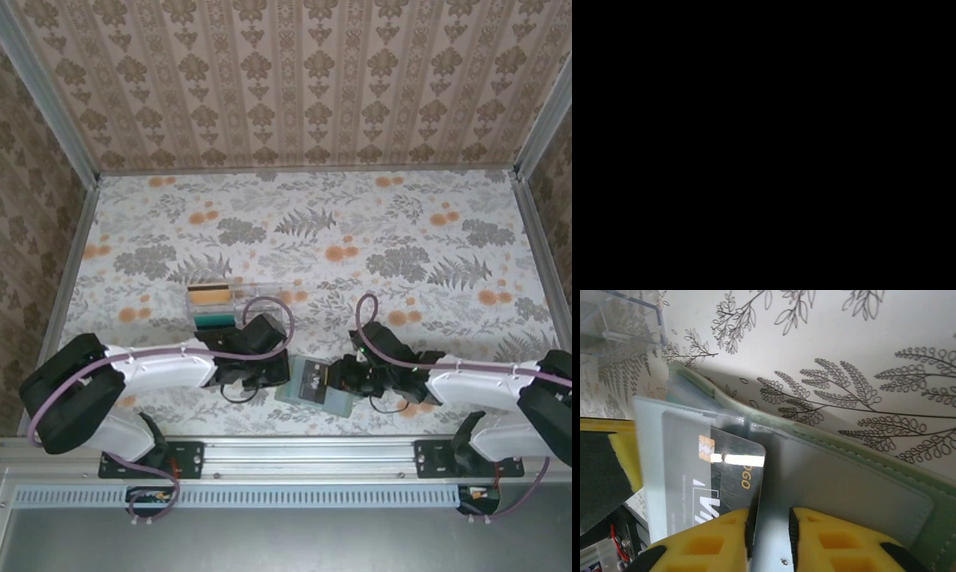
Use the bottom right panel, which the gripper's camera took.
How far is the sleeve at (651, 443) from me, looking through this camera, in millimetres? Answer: The sleeve at (651, 443) sits 113 millimetres from the camera.
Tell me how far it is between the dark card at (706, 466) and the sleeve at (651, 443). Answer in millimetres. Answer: Between the dark card at (706, 466) and the sleeve at (651, 443), the distance is 36 millimetres.
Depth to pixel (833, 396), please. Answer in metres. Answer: From the viewpoint of this photo, pixel (833, 396) is 0.079 metres away.
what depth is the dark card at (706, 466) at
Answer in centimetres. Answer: The dark card at (706, 466) has a depth from the camera of 9.8 centimetres.
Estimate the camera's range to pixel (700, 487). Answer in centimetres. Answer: From the viewpoint of this photo, pixel (700, 487) is 10.3 centimetres away.
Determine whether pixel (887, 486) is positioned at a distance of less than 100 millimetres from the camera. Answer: yes
